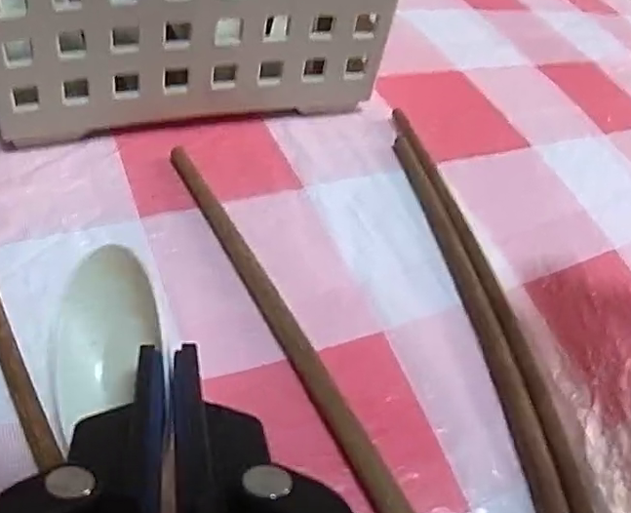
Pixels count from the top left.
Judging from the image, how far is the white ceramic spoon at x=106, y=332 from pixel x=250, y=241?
5 cm

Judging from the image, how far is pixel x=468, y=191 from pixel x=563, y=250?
4 cm

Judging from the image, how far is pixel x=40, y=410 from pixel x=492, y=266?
14 cm

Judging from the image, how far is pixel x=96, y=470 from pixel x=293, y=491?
3 cm

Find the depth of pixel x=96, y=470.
8 cm

